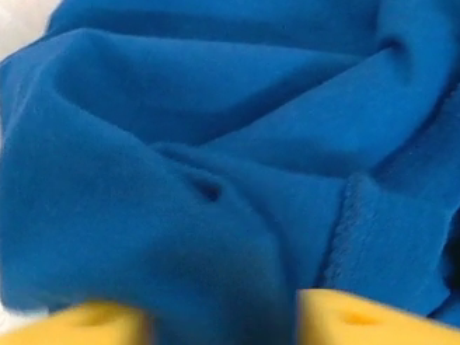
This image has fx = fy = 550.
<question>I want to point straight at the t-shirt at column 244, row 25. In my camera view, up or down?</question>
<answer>up</answer>
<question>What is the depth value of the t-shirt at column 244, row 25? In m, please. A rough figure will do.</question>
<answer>0.20 m</answer>
